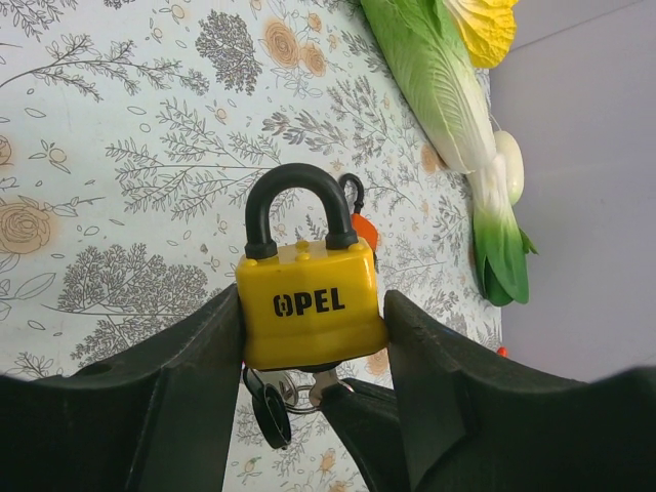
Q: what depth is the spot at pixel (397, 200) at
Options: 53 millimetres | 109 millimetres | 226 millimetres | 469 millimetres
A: 469 millimetres
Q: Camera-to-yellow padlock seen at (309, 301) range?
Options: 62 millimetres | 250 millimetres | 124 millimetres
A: 124 millimetres
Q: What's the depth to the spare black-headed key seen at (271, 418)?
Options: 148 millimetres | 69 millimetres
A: 148 millimetres
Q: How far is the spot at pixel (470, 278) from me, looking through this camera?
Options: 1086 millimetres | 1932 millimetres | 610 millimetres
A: 610 millimetres
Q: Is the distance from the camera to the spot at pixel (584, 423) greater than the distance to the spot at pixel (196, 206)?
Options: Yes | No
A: No
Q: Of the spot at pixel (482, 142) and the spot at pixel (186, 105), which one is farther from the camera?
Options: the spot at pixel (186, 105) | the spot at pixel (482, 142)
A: the spot at pixel (482, 142)
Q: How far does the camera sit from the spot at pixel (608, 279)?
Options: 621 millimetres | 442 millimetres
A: 621 millimetres
